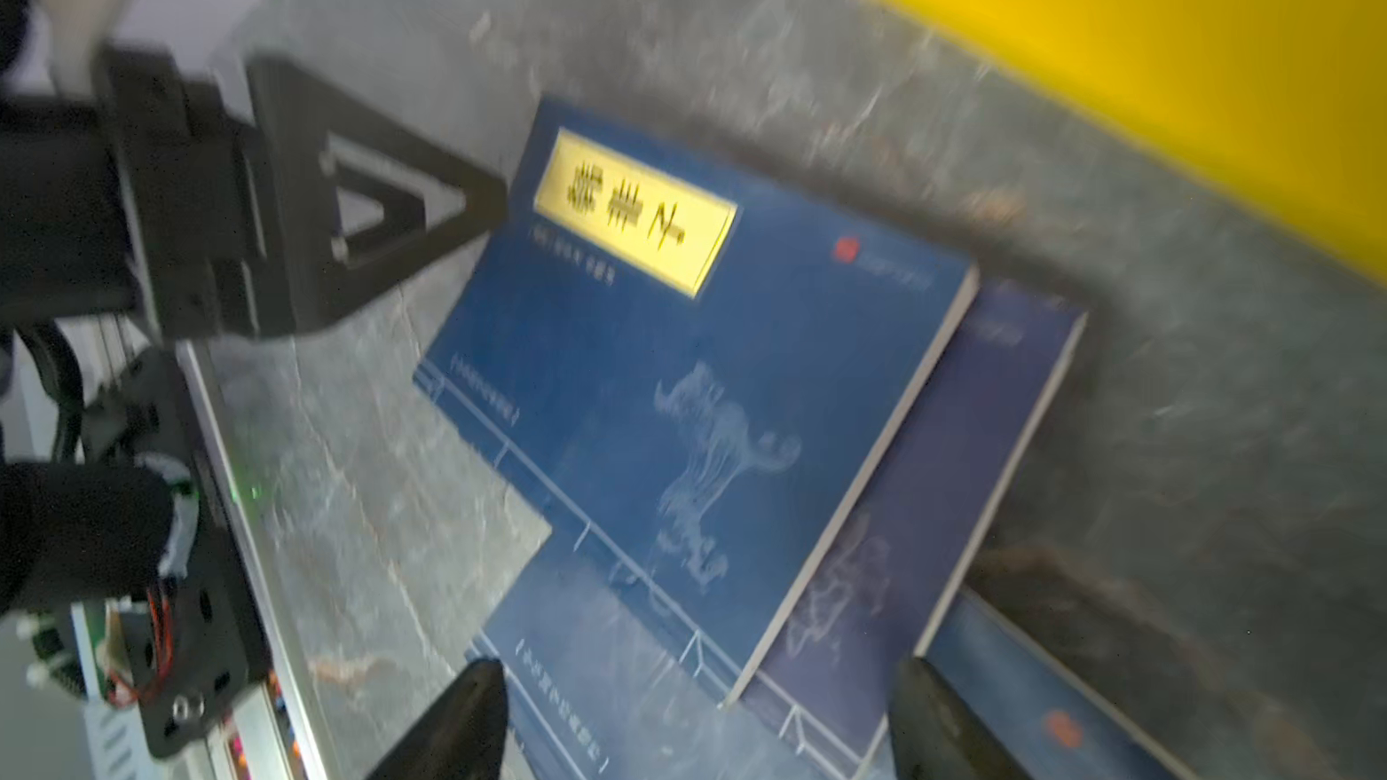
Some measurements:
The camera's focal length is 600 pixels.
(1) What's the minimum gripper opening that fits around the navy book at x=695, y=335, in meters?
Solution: It measures about 0.125 m.
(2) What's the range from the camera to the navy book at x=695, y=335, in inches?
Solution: Its depth is about 7.7 in.
